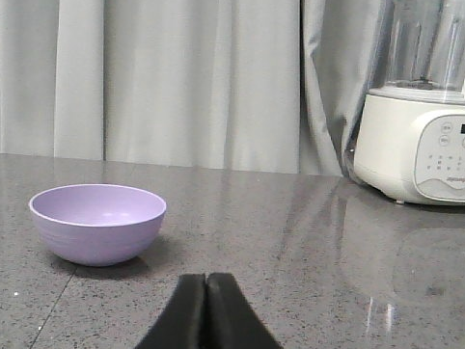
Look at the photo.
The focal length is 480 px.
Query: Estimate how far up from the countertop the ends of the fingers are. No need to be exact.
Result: 0.15 meters
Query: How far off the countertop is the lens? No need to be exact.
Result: 0.21 meters
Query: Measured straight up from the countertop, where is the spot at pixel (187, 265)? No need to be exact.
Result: 0.00 meters
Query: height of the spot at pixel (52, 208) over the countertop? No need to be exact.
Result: 0.04 meters
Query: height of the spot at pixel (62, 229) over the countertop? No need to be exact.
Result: 0.05 meters
